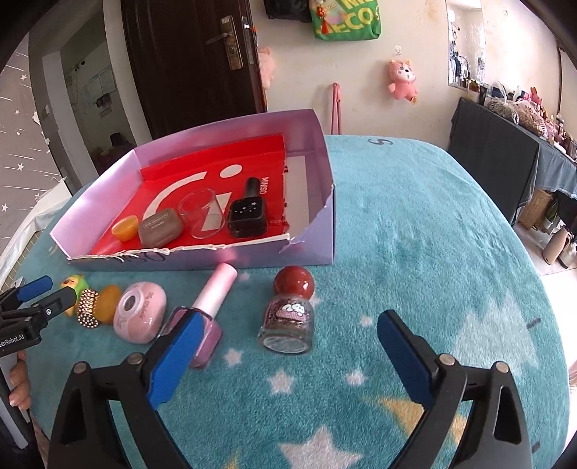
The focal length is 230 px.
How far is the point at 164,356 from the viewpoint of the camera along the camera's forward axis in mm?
66

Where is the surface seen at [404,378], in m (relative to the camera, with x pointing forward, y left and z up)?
(0.068, -0.047, -0.057)

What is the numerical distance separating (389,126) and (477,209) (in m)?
1.15

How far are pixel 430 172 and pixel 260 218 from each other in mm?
240

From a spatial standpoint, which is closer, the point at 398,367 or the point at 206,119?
the point at 398,367

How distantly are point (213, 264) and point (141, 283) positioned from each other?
63mm

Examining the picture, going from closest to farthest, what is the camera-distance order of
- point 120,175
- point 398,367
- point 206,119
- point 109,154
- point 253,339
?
point 398,367
point 253,339
point 120,175
point 206,119
point 109,154

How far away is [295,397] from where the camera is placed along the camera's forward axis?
0.330 ft

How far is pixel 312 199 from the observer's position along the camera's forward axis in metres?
0.23

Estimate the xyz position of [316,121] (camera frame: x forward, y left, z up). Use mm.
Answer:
(244, -33, 136)

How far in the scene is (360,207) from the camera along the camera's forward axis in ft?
0.70

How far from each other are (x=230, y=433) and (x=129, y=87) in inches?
66.85

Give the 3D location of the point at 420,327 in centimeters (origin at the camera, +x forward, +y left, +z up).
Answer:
(11.8, -8.6, -5.9)

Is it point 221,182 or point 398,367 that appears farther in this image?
point 221,182

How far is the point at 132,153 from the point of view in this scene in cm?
30.5

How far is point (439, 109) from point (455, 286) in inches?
54.19

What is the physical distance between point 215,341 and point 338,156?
0.28 meters

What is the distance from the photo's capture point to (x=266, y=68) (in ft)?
2.95

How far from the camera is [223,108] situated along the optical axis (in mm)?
886

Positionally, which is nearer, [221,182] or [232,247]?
[232,247]

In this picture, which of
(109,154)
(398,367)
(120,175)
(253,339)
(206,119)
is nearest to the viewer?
(398,367)

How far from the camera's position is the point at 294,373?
0.11m

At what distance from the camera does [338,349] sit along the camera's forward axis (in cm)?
11.9
